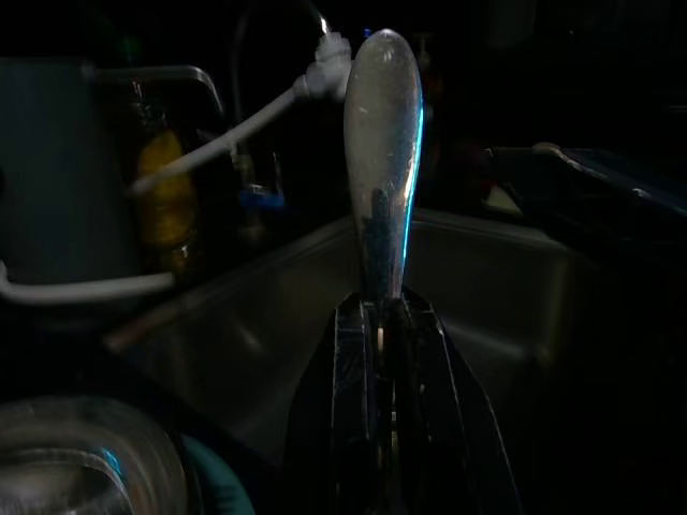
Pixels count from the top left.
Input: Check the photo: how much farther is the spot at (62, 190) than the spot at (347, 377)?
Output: about 0.291 meters
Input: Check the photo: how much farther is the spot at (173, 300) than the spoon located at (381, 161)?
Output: about 0.373 meters
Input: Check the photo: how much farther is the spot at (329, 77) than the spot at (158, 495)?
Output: about 0.253 meters
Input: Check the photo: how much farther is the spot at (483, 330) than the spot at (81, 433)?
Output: about 0.485 meters
